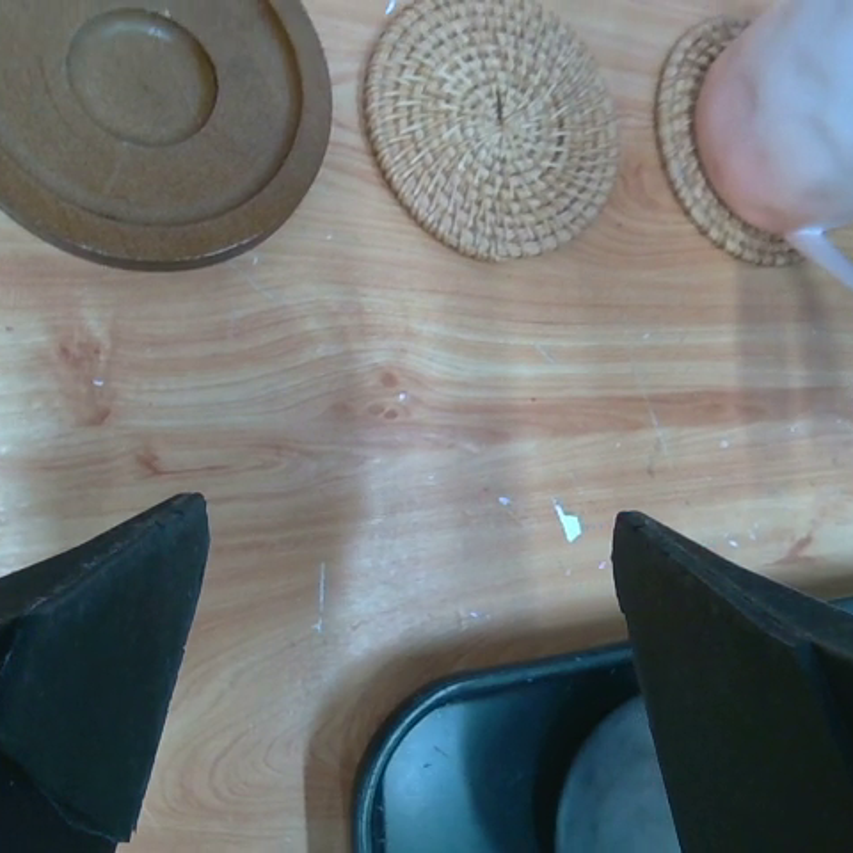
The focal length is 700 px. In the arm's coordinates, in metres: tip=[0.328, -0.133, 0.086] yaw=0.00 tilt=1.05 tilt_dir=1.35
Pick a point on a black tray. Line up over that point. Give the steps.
Black tray: at (464, 768)
Spot straight below the gripper: (324, 518)
Error right in the picture: about 0.051 m
Error up in the picture: about -0.080 m
Picture right, in the arm's axes = (cos(yaw), sin(yaw)) = (cos(0.00), sin(0.00)) = (1.000, 0.000)
Picture up, in the arm's axes = (-sin(yaw), cos(yaw)) = (0.000, 1.000)
Move = error right * picture right + error up * picture up = 0.051 * (1.000, 0.000) + (-0.080) * (0.000, 1.000) = (0.051, -0.080) m
New position = tip + move = (0.328, -0.133) + (0.051, -0.080) = (0.379, -0.213) m
Length of the move = sqrt(0.051^2 + (-0.080)^2) = 0.095 m
Lined up before moving (within 0.02 m)? 0.095 >= 0.02, so no
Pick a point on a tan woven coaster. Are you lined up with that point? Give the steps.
Tan woven coaster: at (489, 107)
Spot straight below the gripper: (324, 518)
Error right in the picture: about 0.050 m
Error up in the picture: about 0.144 m
Picture right, in the arm's axes = (cos(yaw), sin(yaw)) = (cos(0.00), sin(0.00)) = (1.000, 0.000)
Picture up, in the arm's axes = (-sin(yaw), cos(yaw)) = (0.000, 1.000)
Move = error right * picture right + error up * picture up = 0.050 * (1.000, 0.000) + 0.144 * (0.000, 1.000) = (0.050, 0.144) m
New position = tip + move = (0.328, -0.133) + (0.050, 0.144) = (0.378, 0.011) m
Length of the move = sqrt(0.050^2 + 0.144^2) = 0.152 m
Lined up (within 0.02 m)? 0.152 >= 0.02, so no
